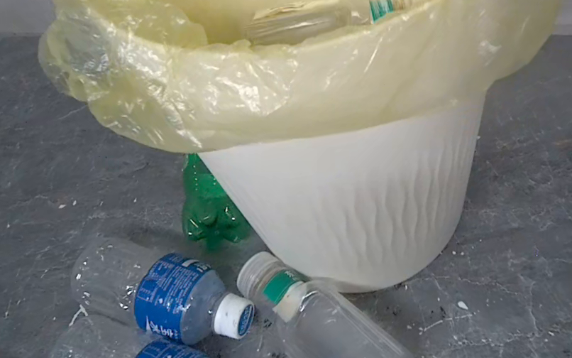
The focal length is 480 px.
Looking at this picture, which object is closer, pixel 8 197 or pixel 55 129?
pixel 8 197

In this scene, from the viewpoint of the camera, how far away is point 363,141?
0.254 m

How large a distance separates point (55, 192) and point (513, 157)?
0.521 metres

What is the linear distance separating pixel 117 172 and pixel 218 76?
442 mm

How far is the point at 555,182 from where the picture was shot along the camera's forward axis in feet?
1.473

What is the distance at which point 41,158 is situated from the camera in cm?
65.2

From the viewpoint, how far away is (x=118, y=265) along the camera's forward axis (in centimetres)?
46.3

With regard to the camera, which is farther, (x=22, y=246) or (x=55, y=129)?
(x=55, y=129)

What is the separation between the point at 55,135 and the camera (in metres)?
0.670

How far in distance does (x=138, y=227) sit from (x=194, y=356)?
0.187m

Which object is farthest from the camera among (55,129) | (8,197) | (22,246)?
(55,129)

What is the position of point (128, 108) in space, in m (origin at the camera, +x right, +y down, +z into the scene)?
(-0.070, -0.032, 0.233)

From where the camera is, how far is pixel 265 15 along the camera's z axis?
45.4cm

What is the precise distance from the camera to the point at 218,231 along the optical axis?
48.3cm

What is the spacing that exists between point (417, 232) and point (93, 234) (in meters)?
0.362

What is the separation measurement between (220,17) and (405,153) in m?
0.230

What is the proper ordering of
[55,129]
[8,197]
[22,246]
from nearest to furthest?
[22,246] < [8,197] < [55,129]

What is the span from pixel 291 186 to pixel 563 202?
306 millimetres

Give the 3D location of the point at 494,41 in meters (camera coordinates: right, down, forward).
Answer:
(0.099, -0.061, 0.208)

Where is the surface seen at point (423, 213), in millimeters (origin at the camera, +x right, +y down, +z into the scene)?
(104, 24, 349)

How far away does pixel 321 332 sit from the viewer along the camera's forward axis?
15.24 inches

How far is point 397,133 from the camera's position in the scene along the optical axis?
0.254 m
